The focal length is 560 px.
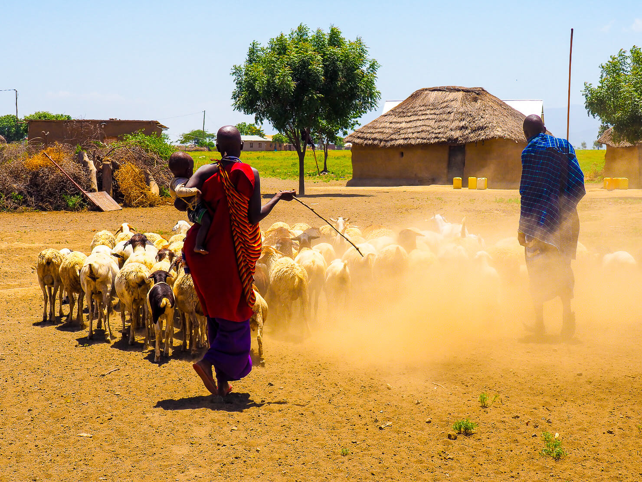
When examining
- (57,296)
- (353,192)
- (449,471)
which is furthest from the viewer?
(353,192)

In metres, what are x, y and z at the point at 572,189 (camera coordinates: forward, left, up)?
(5.59, -2.53, 0.51)

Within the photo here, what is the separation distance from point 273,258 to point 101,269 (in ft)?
6.64

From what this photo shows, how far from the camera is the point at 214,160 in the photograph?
454 centimetres

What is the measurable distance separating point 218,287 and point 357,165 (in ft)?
79.5

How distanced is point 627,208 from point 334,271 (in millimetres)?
10586

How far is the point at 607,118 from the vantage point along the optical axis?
74.7ft

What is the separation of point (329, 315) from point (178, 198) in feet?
10.3

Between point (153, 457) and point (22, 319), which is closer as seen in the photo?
point (153, 457)

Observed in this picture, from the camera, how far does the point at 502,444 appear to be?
3.71 m

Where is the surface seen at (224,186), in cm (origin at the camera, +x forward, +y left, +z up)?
(420, 73, 41)

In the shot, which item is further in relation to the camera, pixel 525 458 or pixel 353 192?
pixel 353 192

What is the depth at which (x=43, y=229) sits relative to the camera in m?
14.2

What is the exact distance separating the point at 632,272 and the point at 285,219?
374 inches

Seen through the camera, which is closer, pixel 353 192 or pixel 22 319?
pixel 22 319

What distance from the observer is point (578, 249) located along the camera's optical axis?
7.59 m

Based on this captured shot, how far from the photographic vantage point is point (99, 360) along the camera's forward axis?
568cm

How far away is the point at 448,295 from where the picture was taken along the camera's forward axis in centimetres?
721

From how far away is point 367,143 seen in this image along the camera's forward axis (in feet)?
88.5

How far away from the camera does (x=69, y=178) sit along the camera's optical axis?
18250 mm

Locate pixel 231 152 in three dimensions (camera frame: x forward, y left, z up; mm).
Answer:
(4328, 696, 690)

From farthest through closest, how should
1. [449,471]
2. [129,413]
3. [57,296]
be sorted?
[57,296] > [129,413] > [449,471]

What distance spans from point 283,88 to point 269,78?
2.40 feet
